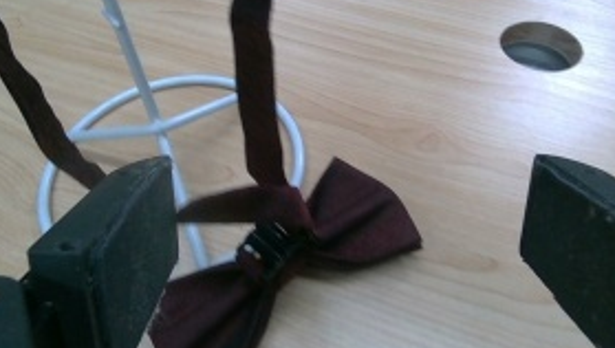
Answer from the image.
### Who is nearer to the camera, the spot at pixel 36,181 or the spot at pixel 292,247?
The spot at pixel 292,247

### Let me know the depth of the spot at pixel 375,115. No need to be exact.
27 cm

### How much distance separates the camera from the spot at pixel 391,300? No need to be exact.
20 cm

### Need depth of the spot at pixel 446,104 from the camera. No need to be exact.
27 cm

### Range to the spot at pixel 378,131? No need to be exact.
26 cm

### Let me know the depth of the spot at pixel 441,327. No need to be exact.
20 cm

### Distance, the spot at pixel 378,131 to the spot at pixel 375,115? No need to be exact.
1 cm

